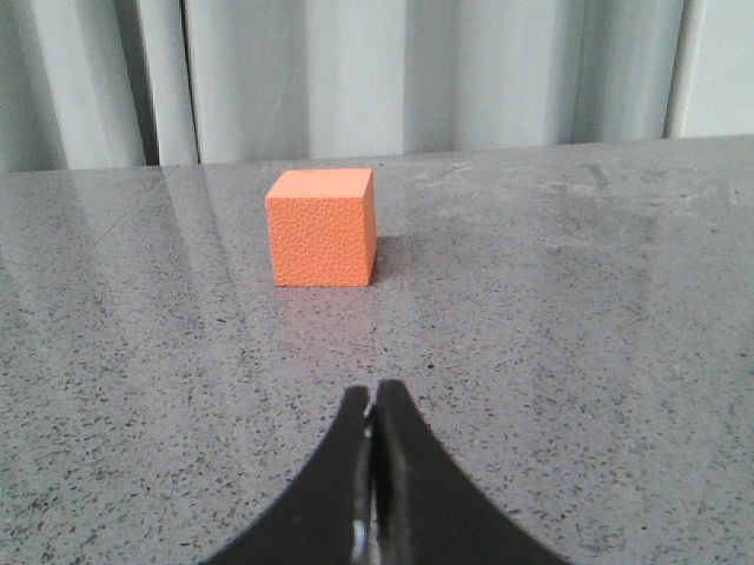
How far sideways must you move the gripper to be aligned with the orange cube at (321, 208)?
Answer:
left: 3.6 centimeters
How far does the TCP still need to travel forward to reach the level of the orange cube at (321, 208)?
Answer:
approximately 23.6 centimeters
